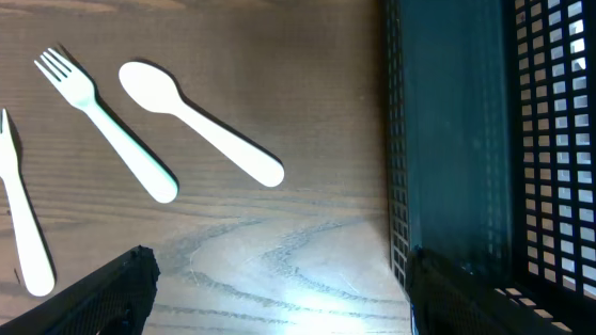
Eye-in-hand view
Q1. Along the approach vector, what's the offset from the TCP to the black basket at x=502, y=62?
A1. 219mm.

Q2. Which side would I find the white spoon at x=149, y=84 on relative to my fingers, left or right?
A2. Left.

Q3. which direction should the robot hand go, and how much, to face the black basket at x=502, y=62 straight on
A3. 189mm right / 6mm up.

